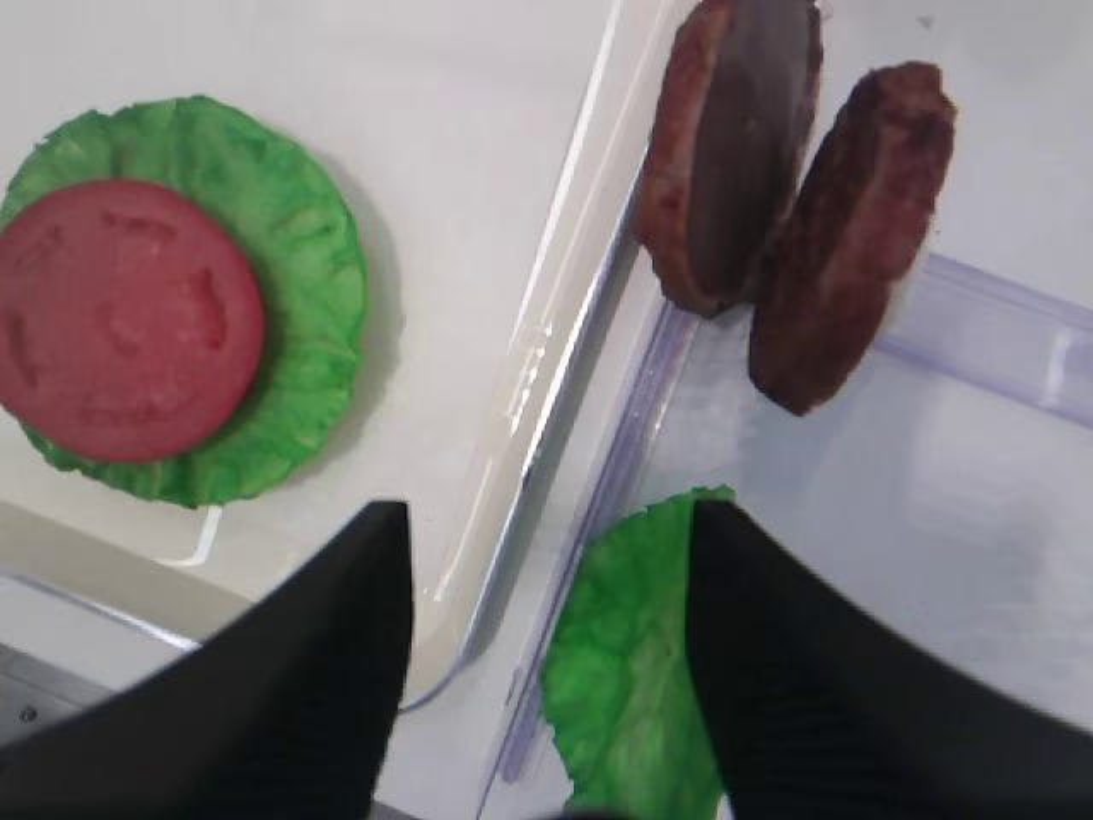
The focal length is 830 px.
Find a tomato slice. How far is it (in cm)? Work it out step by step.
Position in the image: (134, 320)
Edges: (132, 181), (132, 462)
Apparent size = 462 - 181 = 281 px
True size ≈ 8.1 cm
Distance from the camera = focal length · true size / apparent size = 830 · 8.1 / 281 = 23.9 cm
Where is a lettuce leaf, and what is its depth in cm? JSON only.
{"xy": [195, 146], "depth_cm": 25.2}
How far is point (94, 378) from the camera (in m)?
0.24
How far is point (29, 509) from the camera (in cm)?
28.1
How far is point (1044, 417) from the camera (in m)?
0.26
